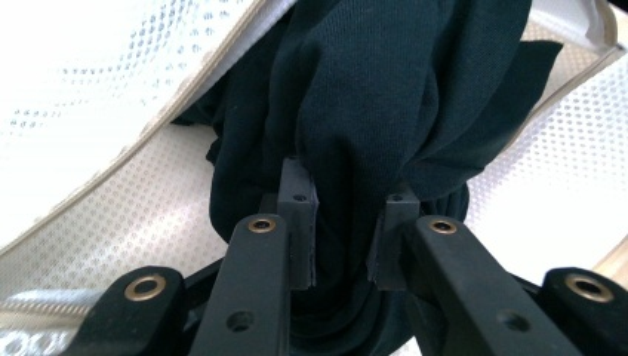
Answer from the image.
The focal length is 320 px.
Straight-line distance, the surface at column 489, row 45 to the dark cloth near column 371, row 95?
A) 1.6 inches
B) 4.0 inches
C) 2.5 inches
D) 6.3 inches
A) 1.6 inches

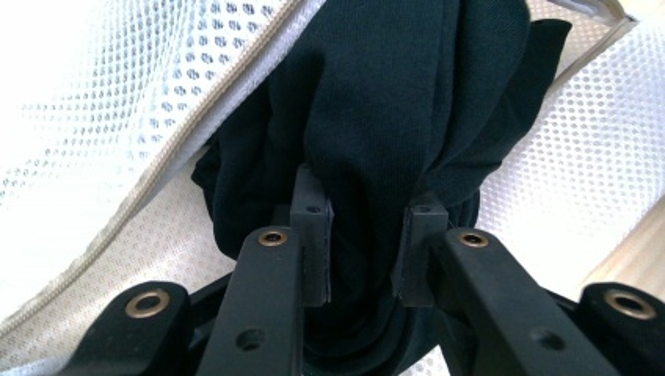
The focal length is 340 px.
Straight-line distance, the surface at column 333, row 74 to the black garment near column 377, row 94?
0.4 inches

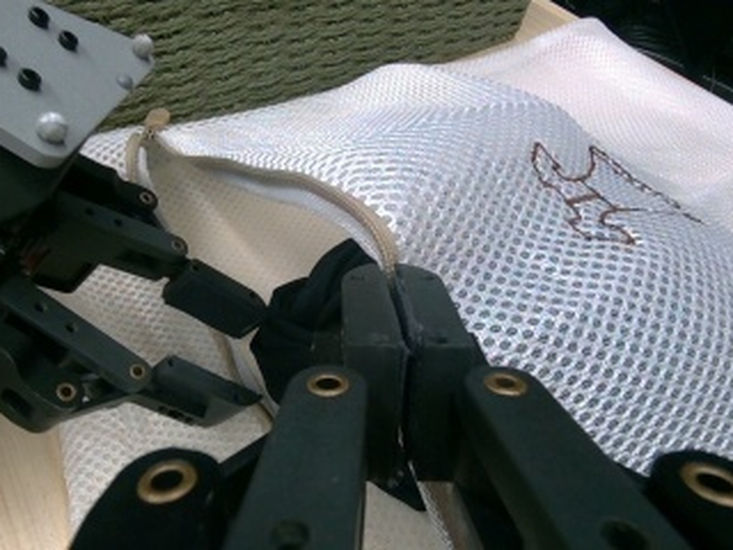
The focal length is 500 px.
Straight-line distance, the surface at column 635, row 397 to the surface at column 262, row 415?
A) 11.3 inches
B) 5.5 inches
B) 5.5 inches

